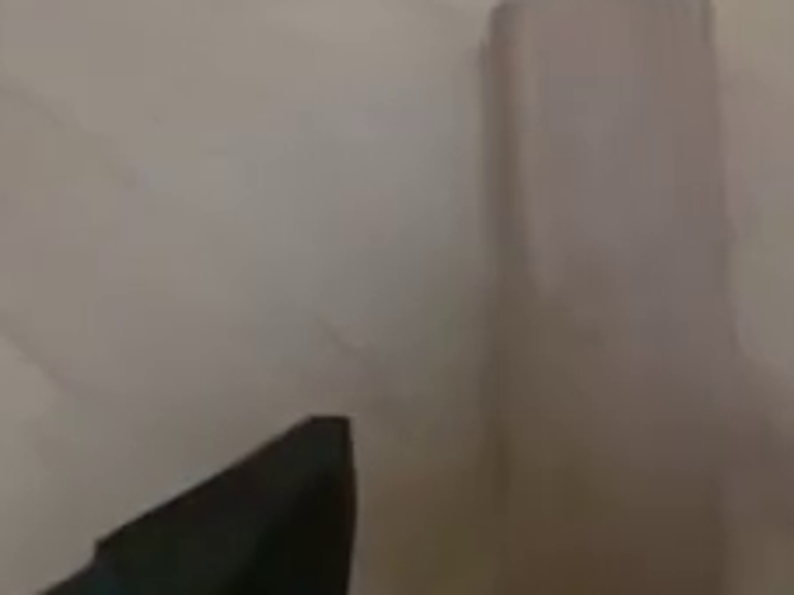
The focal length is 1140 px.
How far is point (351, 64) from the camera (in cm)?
13.8
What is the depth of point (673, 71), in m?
0.140
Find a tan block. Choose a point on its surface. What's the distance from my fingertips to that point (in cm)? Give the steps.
Where the fingertips would meet: pixel (595, 457), depth ≈ 10.9 cm
Tan block: pixel (606, 330), depth ≈ 13.5 cm
Ahead = object depth − fingertip depth = 13.5 − 10.9 = 2.6 cm
Right of the fingertips ≈ 0.4 cm
Down from the fingertips ≈ -1.1 cm
Total distance = √(ahead² + right² + down²) = √(2.6² + 0.4² + (-1.1)²) = 2.9 cm
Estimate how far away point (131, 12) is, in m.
0.138
